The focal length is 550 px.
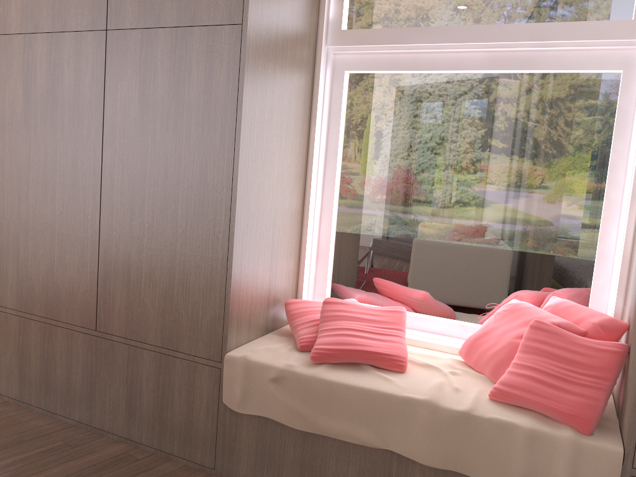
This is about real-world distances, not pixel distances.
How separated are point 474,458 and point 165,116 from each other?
1.72 meters

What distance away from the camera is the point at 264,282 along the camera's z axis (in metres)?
2.42

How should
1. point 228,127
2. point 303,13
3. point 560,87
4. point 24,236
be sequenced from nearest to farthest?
point 228,127 < point 560,87 < point 303,13 < point 24,236

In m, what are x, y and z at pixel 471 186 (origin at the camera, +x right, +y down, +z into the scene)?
(0.69, -0.23, 2.46)

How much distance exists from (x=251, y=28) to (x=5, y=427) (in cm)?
209

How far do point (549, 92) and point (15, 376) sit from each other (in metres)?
2.83

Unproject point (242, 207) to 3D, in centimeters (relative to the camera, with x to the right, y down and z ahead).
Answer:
(-30, -12, 218)

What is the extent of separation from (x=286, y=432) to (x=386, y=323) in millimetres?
592

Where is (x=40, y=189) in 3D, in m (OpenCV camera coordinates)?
(-1.30, -0.23, 2.58)

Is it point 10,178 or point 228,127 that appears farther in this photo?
point 10,178

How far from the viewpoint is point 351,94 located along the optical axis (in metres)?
2.66

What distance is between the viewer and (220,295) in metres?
2.19

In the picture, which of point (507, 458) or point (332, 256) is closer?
point (507, 458)

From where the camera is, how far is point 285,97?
2380mm

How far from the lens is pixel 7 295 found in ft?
8.95

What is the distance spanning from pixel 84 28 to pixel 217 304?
4.38 ft

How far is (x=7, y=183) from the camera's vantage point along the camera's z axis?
2.67 m

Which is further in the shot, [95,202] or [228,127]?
[95,202]

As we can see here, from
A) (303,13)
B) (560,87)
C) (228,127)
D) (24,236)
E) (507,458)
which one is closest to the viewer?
(507,458)

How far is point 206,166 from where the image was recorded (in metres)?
2.18

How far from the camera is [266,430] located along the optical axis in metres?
2.15

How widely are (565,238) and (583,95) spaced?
591mm

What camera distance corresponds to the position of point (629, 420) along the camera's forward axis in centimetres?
163
